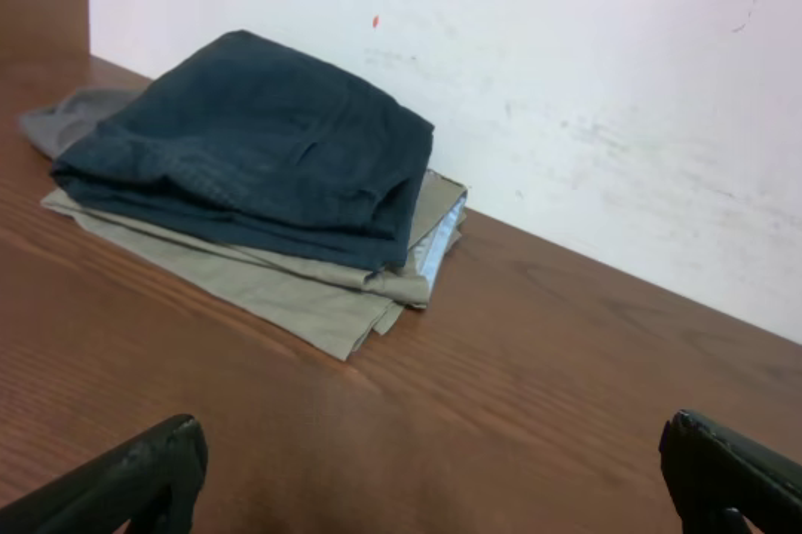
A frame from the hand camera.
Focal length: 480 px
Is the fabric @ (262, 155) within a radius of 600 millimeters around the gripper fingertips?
yes
